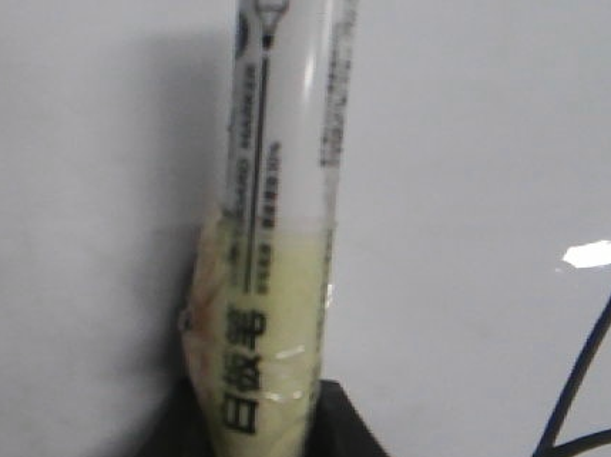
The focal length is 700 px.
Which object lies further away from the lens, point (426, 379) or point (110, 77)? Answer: point (426, 379)
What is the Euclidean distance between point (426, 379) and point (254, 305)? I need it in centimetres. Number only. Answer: 5.5
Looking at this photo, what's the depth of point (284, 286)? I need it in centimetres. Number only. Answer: 9.7
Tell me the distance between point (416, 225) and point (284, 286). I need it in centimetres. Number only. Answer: 4.7
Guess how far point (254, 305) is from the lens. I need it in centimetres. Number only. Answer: 9.8
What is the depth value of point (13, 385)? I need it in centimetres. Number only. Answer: 11.5
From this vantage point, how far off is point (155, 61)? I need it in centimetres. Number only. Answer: 11.9
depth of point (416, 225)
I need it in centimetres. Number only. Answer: 13.7
